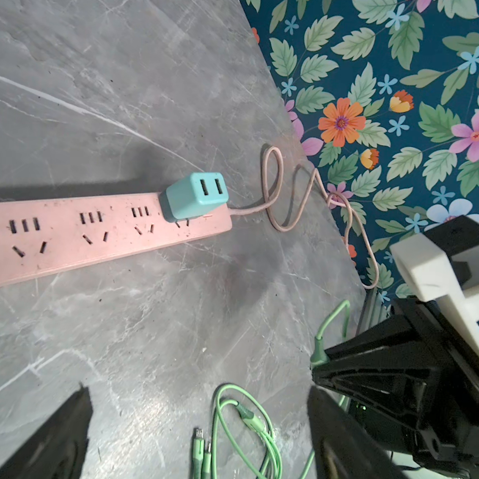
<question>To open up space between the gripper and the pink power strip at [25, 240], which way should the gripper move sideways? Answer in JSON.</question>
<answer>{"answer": "right"}</answer>
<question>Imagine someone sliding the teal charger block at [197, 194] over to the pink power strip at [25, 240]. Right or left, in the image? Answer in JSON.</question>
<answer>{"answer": "left"}</answer>
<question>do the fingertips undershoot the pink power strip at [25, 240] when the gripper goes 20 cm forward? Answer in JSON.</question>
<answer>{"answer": false}</answer>
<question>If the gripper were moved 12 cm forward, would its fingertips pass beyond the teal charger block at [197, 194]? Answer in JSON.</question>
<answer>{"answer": false}</answer>
